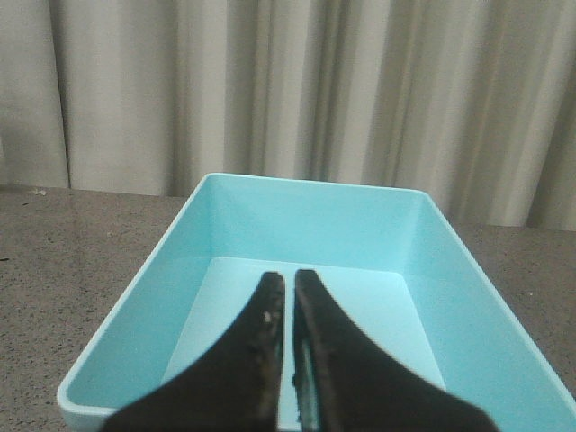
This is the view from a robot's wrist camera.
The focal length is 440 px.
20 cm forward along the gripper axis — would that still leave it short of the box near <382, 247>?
Yes
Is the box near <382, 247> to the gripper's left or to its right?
The box near <382, 247> is positioned to the gripper's right.
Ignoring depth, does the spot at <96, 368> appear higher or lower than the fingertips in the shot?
The spot at <96, 368> is lower in the shot.
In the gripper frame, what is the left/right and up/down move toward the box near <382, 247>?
To line the gripper up with the box near <382, 247> in its own frame, it should move 11.1 cm to the right and 15.5 cm down.
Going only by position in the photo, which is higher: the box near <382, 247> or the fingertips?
In the photo, the box near <382, 247> appears higher than the fingertips.
